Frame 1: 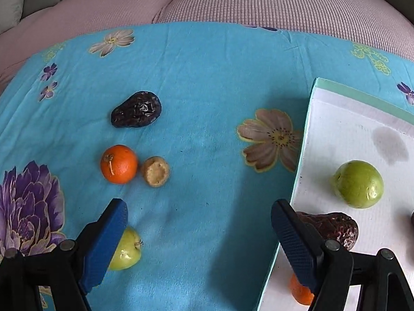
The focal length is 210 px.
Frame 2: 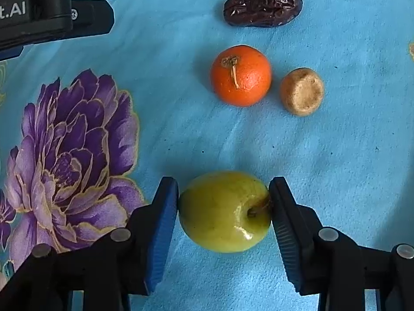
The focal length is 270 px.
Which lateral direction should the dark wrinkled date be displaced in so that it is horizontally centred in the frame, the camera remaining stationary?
left

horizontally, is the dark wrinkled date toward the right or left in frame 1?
left

